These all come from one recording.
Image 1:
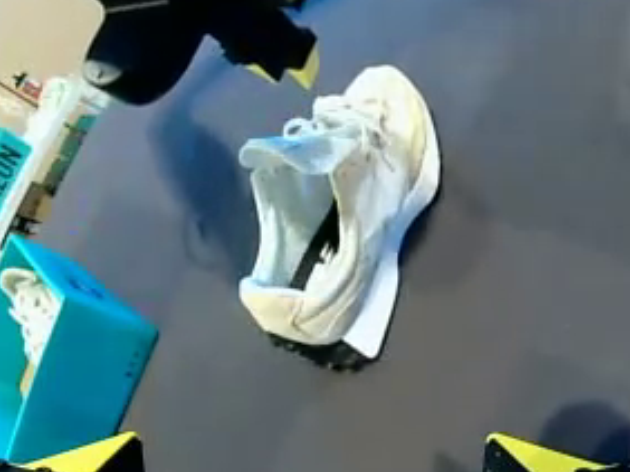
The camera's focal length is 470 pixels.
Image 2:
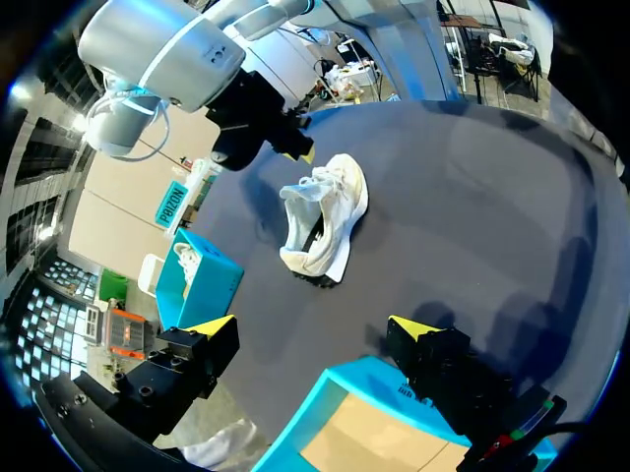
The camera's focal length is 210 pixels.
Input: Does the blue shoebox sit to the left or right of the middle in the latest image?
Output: left
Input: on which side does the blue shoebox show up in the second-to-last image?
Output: left
